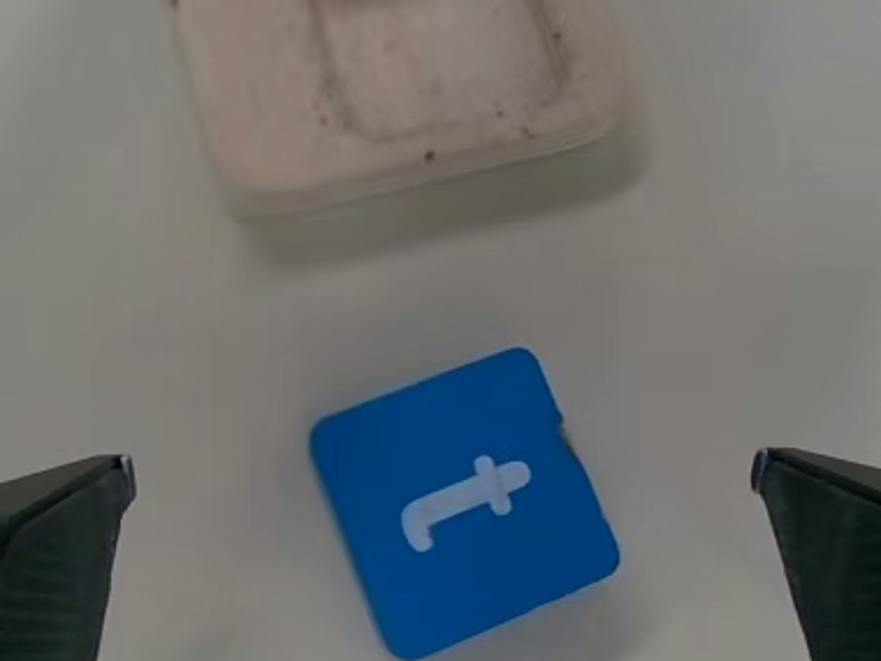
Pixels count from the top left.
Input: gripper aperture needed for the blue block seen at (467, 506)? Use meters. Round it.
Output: 0.03
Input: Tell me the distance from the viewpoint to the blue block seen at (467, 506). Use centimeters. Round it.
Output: 13
